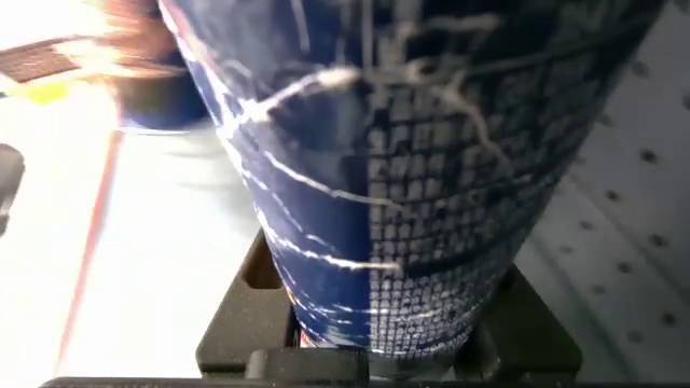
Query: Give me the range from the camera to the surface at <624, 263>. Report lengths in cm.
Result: Roughly 15.9 centimetres.
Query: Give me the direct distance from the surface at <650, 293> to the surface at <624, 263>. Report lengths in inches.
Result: Roughly 0.6 inches in a straight line.
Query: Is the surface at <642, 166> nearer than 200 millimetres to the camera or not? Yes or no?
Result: yes
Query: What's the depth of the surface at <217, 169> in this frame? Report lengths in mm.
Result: About 308 millimetres from the camera.
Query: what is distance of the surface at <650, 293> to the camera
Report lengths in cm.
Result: Roughly 15.1 centimetres from the viewpoint.
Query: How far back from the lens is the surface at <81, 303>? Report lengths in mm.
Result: Depth: 234 millimetres.
